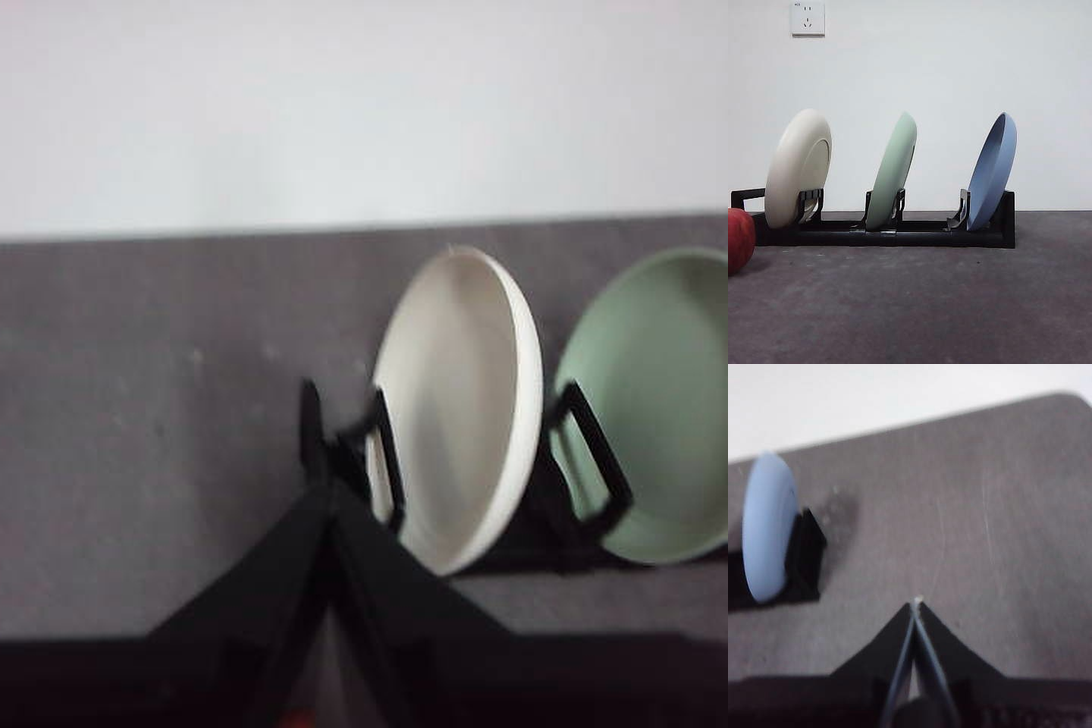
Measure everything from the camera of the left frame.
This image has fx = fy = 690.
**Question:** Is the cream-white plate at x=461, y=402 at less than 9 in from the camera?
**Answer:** No.

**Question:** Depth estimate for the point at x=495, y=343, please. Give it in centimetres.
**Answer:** 42 cm.

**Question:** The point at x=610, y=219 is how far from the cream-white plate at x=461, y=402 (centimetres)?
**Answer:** 46 cm.

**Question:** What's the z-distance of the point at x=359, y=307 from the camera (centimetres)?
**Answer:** 66 cm.

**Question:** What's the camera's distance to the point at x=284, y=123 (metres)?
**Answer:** 0.67 m.

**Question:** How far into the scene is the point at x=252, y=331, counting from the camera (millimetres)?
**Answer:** 628 mm.

